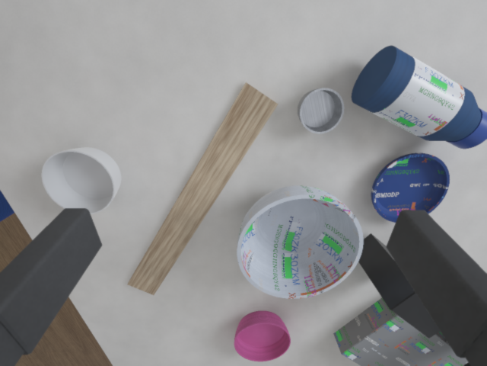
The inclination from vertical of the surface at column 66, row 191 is 10 deg.
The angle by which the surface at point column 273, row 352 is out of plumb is 10 deg.
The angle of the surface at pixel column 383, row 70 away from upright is 0 deg.
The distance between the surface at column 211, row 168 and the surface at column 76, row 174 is 12cm.
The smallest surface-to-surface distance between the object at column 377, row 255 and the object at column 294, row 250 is 3cm.
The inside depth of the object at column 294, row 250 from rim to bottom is 5cm.
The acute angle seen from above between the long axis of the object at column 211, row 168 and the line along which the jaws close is 58 deg.
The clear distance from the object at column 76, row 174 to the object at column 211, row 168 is 5cm.
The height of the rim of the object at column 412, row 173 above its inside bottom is 1cm.
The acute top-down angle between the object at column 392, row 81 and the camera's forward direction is 61 deg.
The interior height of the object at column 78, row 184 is 2cm.
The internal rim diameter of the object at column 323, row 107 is 3cm.
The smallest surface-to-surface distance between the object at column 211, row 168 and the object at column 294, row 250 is 3cm.
